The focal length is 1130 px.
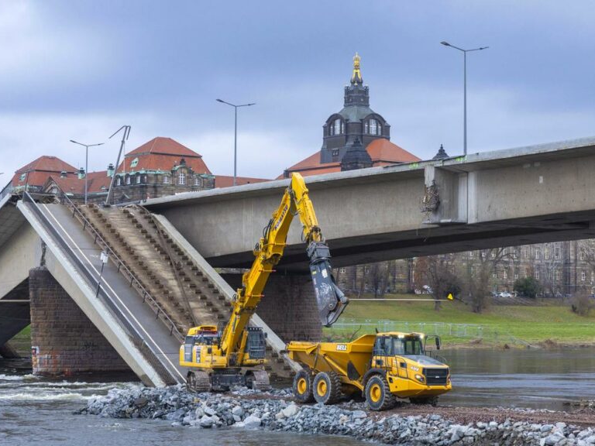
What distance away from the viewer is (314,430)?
32309 millimetres

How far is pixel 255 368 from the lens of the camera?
40.2 m

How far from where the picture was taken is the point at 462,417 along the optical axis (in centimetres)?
2973

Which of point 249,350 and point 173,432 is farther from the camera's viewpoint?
point 249,350

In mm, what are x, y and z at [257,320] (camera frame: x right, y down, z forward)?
(-1695, 4166, 48001)

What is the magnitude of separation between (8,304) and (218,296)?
15028 mm

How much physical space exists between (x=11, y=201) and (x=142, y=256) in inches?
324

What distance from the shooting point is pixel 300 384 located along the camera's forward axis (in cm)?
3528

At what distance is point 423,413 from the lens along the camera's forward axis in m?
30.8

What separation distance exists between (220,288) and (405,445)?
2425cm

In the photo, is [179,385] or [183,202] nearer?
[179,385]

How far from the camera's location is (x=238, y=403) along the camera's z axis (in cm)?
3622

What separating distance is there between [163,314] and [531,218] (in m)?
16.2

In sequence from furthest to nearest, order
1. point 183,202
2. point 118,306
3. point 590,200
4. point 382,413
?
point 183,202 → point 118,306 → point 590,200 → point 382,413

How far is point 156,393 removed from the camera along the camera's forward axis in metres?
38.6

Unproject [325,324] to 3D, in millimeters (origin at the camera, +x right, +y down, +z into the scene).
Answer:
(864, 3112, 34459)

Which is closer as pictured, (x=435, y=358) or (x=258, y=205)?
(x=435, y=358)

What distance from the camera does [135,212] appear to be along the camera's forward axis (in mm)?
60456

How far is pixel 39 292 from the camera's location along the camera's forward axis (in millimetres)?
53982

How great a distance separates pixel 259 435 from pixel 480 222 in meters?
14.5

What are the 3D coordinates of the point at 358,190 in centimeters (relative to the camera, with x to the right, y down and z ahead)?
(262, -142, 4862)

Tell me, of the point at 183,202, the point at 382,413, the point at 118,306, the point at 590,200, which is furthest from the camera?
the point at 183,202

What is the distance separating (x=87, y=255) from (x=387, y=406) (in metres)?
24.8
